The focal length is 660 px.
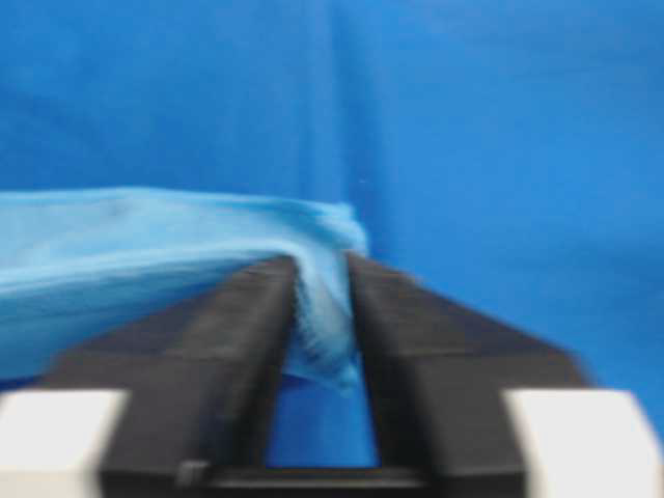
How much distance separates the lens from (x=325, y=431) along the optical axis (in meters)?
0.212

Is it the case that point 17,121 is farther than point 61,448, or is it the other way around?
point 17,121

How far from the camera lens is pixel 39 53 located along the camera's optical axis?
0.879 ft

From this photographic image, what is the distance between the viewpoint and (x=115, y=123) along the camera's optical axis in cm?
25.6

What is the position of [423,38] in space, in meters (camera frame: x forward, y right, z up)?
(0.279, 0.044, 0.087)

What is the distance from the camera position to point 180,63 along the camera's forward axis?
269mm

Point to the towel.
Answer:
(126, 239)

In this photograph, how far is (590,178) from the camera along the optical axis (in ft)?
0.839

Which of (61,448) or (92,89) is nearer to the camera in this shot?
(61,448)

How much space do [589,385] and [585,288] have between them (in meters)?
0.152

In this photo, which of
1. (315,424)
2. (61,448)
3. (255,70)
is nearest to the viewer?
(61,448)

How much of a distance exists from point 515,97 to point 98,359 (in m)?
0.218

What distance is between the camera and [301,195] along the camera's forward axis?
245mm

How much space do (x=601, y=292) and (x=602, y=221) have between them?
2.9 centimetres

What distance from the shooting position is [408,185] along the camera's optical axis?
250 millimetres

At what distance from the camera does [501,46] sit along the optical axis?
280 mm

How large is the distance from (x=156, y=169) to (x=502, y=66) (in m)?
0.148

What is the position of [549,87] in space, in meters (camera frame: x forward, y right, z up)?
(0.272, 0.095, 0.065)
